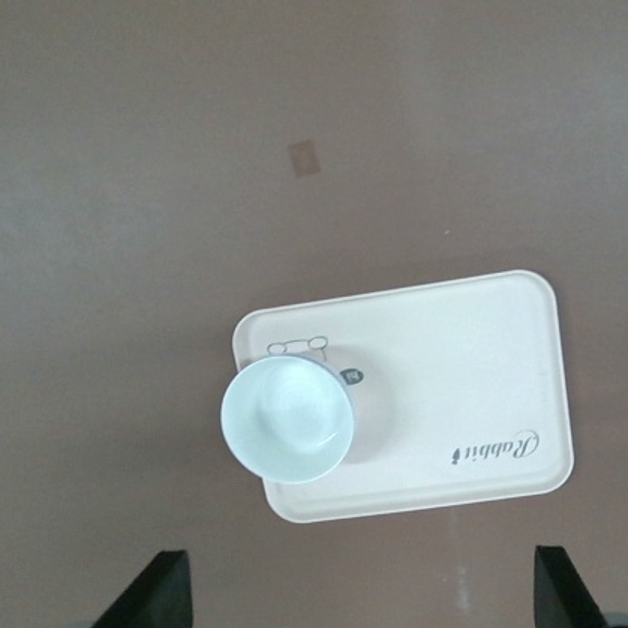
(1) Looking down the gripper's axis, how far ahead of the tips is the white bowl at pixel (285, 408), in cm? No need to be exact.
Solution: 39
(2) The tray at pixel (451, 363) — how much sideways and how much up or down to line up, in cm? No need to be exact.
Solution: right: 6 and up: 1
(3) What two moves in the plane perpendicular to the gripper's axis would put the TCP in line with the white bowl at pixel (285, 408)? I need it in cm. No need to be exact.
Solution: left: 10 and down: 4
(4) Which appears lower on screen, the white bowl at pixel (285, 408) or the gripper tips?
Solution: The gripper tips.
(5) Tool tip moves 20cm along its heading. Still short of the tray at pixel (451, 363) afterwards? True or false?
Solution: True.
